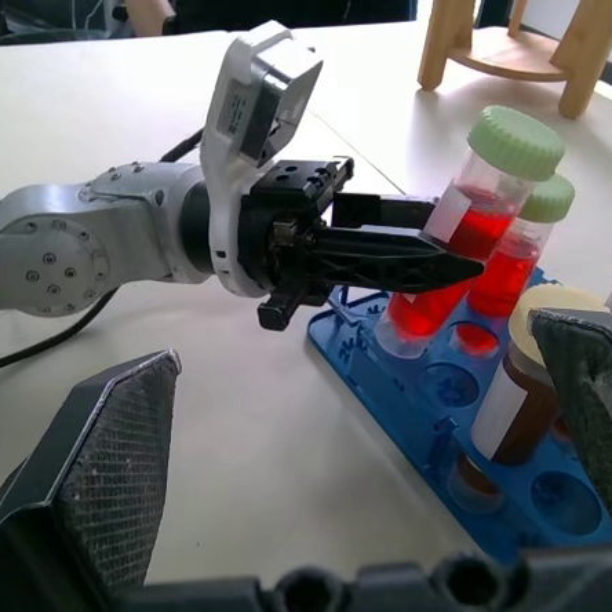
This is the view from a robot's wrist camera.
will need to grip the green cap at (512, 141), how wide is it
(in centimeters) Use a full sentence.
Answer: The green cap at (512, 141) measures 3.4 centimeters across.
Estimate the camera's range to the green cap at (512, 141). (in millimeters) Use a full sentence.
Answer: The z-distance from the camera to the green cap at (512, 141) is 198 millimeters.
